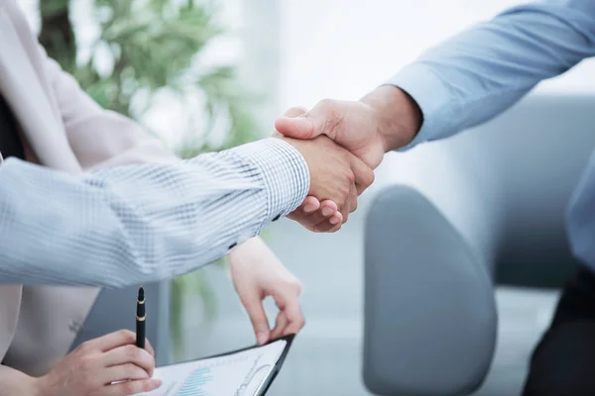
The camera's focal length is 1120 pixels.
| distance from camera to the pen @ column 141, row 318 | 4.9 ft |
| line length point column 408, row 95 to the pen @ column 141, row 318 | 2.3 ft |
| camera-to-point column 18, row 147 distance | 5.7 ft |
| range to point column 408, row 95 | 6.3 ft |
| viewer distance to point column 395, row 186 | 6.6 ft |
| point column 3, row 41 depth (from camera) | 5.6 ft |
